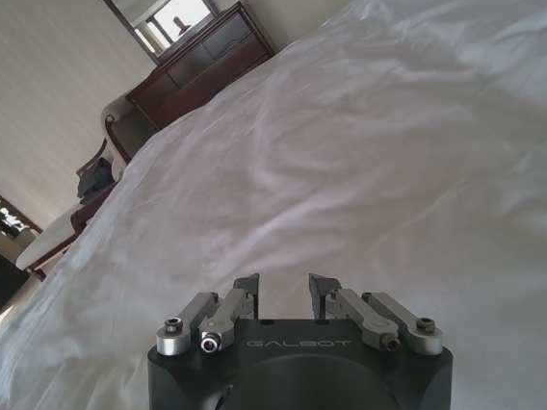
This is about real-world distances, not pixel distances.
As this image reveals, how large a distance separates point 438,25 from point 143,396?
57.8 centimetres

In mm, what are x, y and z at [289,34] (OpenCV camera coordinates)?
(131, -1415, 3091)

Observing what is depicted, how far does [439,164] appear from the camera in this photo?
0.314 metres

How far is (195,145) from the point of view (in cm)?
91.7

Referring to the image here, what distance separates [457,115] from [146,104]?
115.15 inches

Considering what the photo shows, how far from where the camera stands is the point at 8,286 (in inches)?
170.38

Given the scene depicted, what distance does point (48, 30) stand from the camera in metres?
3.099

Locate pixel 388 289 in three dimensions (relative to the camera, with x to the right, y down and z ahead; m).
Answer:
(0.073, 0.053, 0.240)

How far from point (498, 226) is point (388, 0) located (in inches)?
30.26

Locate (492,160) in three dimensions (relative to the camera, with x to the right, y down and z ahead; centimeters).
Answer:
(16.0, -3.3, 27.6)

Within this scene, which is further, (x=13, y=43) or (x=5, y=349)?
(x=13, y=43)

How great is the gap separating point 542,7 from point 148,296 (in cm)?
51.9

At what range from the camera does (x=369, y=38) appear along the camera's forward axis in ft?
2.284

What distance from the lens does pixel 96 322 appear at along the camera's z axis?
0.491 meters

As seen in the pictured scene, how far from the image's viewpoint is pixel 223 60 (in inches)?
109.28

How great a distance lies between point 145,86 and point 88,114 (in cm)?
95.1

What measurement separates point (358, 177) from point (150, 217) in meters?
0.433

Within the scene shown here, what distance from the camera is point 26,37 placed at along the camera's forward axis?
3.124 meters

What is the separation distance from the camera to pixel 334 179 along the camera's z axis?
39.9cm

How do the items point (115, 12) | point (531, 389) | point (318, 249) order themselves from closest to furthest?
point (531, 389) → point (318, 249) → point (115, 12)

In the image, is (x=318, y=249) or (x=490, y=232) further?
(x=318, y=249)

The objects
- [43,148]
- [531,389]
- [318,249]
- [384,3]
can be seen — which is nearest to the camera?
[531,389]
